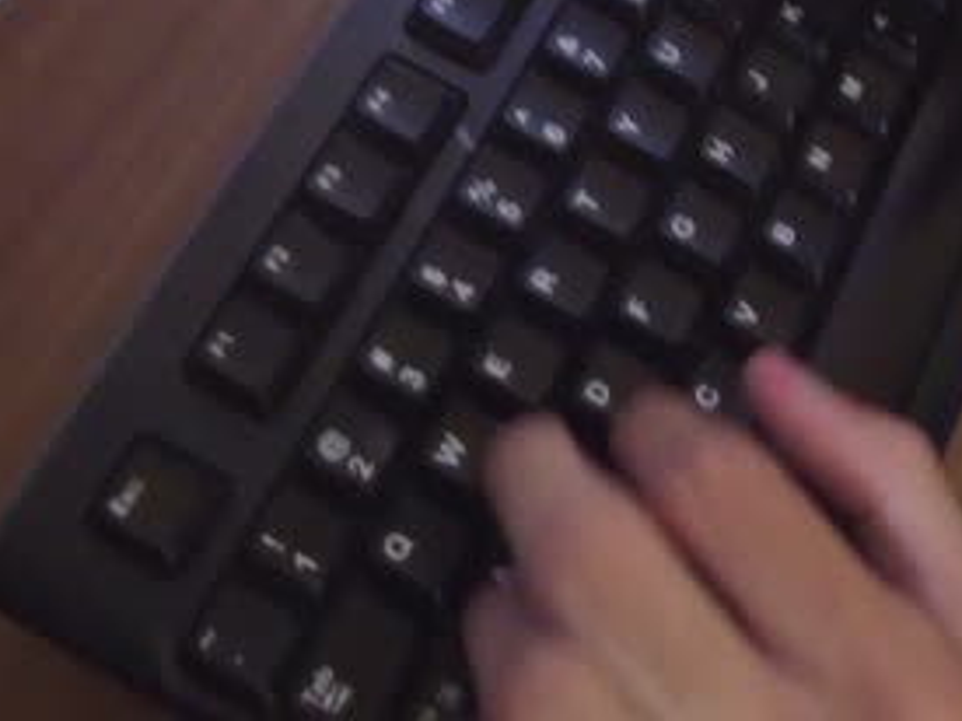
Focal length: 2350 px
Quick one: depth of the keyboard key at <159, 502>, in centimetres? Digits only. 35
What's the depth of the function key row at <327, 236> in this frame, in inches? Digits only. 15
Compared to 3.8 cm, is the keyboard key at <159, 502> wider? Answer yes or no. no
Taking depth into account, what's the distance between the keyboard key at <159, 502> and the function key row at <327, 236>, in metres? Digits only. 0.05
